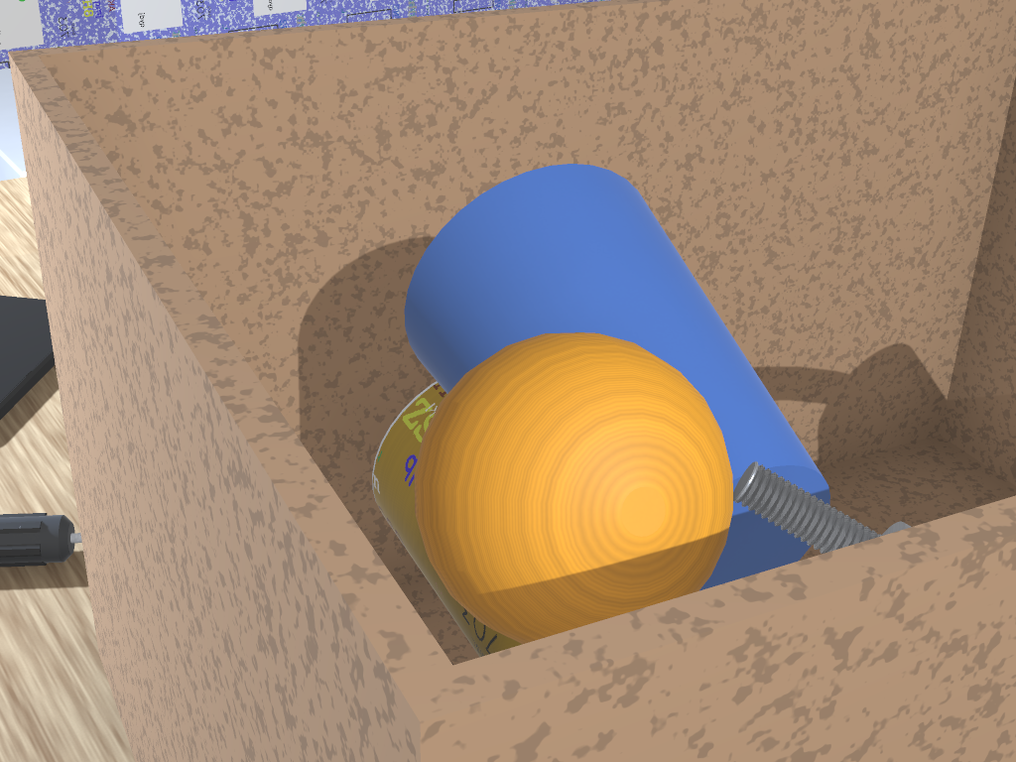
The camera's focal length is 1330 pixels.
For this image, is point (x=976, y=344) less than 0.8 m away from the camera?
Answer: yes
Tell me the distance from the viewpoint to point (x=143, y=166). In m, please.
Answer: 0.404 m
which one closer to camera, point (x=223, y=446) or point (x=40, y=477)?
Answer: point (x=223, y=446)
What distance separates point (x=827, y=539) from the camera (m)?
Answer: 0.275 m
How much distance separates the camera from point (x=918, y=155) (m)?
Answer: 0.547 m
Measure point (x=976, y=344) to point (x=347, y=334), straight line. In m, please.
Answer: 0.302 m
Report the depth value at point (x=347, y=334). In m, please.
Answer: 0.462 m
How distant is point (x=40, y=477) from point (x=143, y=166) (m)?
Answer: 0.232 m
